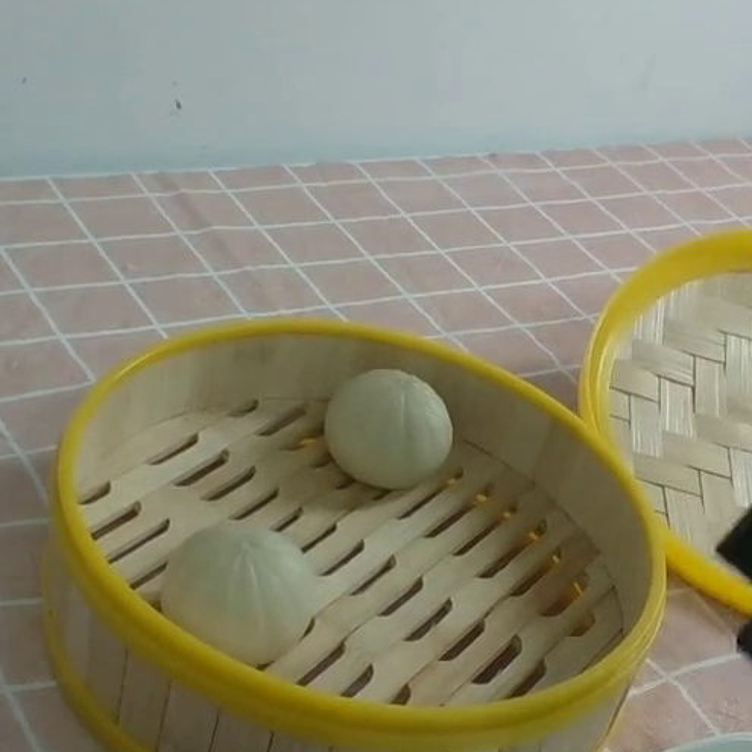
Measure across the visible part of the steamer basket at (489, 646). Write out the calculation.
Physical size ≈ 19.4 cm
Opposite edges: (50, 495), (628, 681)
Apparent size = √((628 − 50)² + (681 − 495)²) = 607 px
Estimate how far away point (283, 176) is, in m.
0.764
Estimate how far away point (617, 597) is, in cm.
50.8
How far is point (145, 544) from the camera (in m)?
0.480
